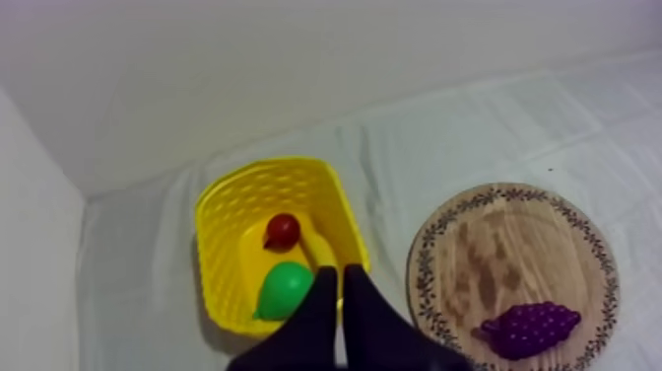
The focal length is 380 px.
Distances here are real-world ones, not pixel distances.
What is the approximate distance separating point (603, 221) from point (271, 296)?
1.690ft

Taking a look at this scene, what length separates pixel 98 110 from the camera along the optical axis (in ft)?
1.756

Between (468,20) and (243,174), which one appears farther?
(468,20)

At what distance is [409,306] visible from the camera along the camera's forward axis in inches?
18.86

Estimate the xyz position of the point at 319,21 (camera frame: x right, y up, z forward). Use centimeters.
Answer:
(-1.7, 26.0, 55.3)

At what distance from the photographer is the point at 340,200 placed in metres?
0.488

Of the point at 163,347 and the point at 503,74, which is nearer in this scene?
the point at 163,347

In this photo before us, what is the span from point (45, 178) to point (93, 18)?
0.949 ft

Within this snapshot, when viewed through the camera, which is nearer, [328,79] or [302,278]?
[302,278]

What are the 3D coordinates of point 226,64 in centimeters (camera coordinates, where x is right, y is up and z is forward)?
(-16.4, 19.4, 56.1)

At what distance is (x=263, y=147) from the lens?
688 millimetres

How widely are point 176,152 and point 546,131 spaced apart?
0.682 metres

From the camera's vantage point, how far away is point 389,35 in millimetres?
600

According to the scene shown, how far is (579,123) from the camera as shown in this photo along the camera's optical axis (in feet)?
2.044

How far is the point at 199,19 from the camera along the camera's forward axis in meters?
0.496

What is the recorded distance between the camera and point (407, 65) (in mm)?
655

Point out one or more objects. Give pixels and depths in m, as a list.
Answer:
- pear [286,289]: 0.448 m
- red fruit [283,229]: 0.528 m
- yellow banana [318,250]: 0.531 m
- grapes [527,328]: 0.403 m

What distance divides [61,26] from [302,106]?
1.423 feet
